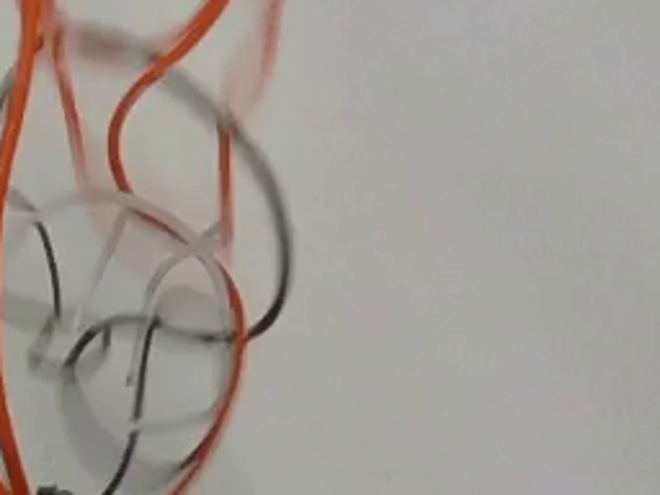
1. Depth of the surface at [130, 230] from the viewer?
37.0 cm
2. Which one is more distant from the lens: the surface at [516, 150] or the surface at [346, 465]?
the surface at [516, 150]
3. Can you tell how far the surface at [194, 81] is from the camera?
39.6 cm
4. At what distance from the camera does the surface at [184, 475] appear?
34.6 cm
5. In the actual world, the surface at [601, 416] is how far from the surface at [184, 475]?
13.6 cm
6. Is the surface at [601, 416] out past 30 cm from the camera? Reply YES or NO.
YES
